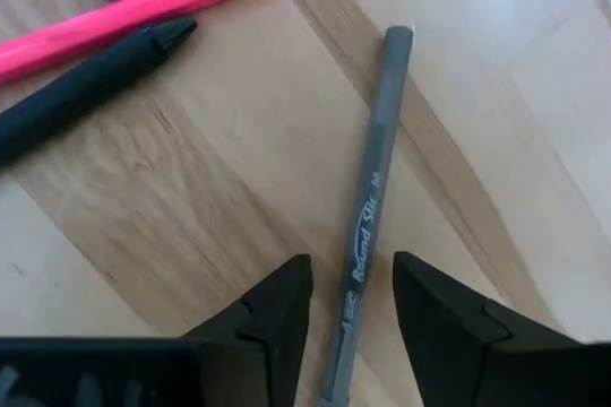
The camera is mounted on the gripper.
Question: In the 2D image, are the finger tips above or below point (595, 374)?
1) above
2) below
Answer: 1)

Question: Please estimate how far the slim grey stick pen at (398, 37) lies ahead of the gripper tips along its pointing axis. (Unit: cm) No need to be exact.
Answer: 1 cm

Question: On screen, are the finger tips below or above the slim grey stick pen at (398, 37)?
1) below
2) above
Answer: 1)

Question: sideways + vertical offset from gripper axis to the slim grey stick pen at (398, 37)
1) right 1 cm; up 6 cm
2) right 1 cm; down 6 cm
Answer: 1)

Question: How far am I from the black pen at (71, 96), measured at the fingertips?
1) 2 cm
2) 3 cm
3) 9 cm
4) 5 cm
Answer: 3)

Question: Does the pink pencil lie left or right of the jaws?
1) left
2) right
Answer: 1)

